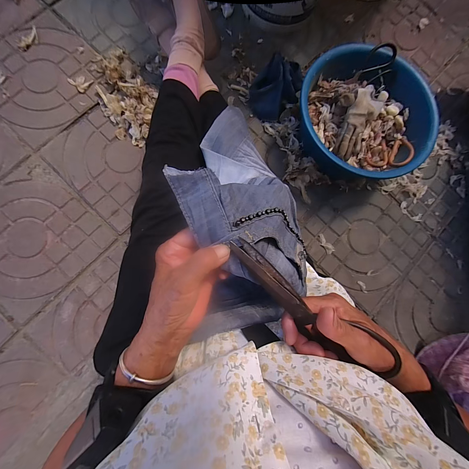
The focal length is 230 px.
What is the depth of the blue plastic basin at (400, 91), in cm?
59.4
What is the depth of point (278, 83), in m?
0.57
